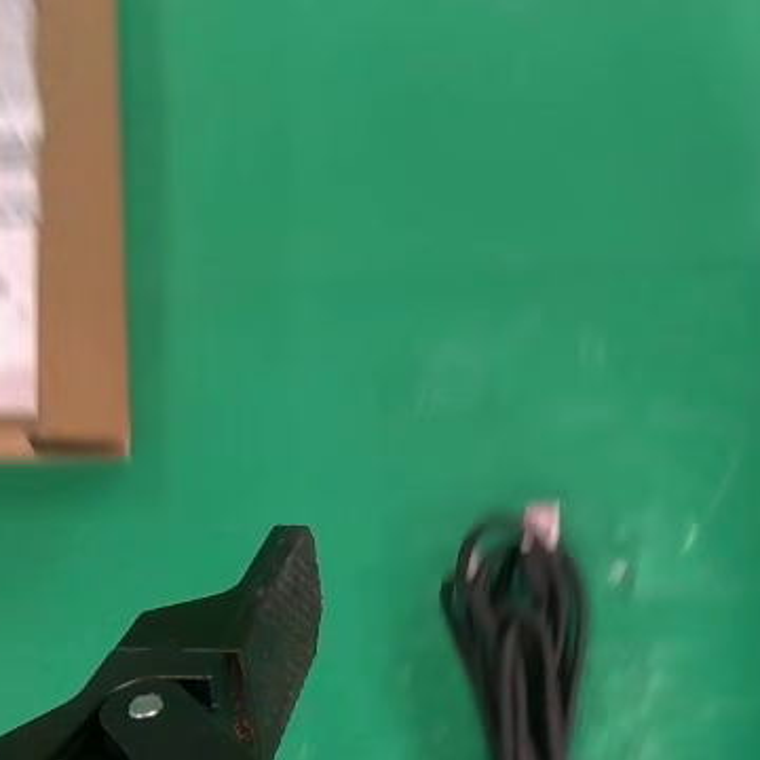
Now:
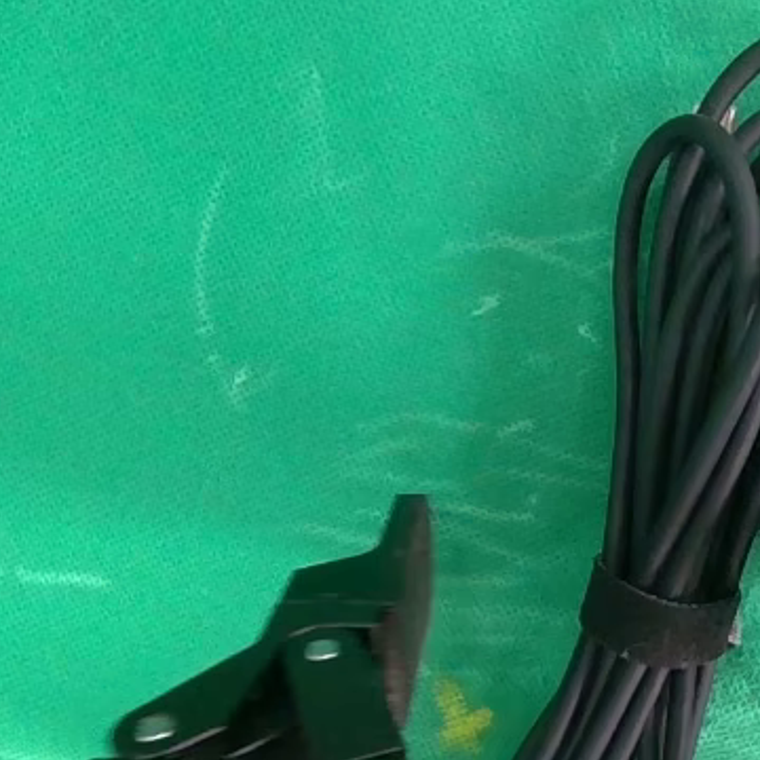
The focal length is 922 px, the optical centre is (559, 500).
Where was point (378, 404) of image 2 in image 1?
[367, 744]
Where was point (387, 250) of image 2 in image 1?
[345, 669]
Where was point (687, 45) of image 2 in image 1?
[444, 531]
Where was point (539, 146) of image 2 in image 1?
[396, 598]
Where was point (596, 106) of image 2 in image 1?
[414, 571]
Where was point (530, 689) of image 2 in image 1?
out of view
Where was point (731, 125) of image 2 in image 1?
[474, 561]
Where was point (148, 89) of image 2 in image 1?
hidden
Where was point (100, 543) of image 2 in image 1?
out of view
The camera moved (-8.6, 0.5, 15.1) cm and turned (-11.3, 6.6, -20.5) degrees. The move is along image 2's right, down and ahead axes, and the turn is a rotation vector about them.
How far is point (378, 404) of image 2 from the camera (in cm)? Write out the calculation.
Match in image 1: (367, 744)
Lens distortion: small
Without the rotation = (367, 744) rotated by (11.3, -6.6, 20.5) degrees = (218, 464)
Shift in x = 218 − 378 = -160 px
Pixels from centre = 218 − 559 = -341 px
Depth = (focal length × move right − pixels from centre × move ahead) ÷ shift = (922 × (-8.6) − (-341) × 15.1) ÷ (-160) = (-7929.2 − (-5149.1)) ÷ (-160) = -2780.1 ÷ (-160) = 17.4 cm
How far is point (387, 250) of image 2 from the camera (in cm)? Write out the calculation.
Match in image 1: (345, 669)
Lens distortion: small
Without the rotation = (345, 669) rotated by (11.3, -6.6, 20.5) degrees = (219, 385)
Shift in x = 219 − 387 = -168 px
Pixels from centre = 219 − 559 = -340 px
Depth = (focal length × move right − pixels from centre × move ahead) ÷ shift = (922 × (-8.6) − (-340) × 15.1) ÷ (-168) = (-7929.2 − (-5134)) ÷ (-168) = -2795.2 ÷ (-168) = 16.6 cm
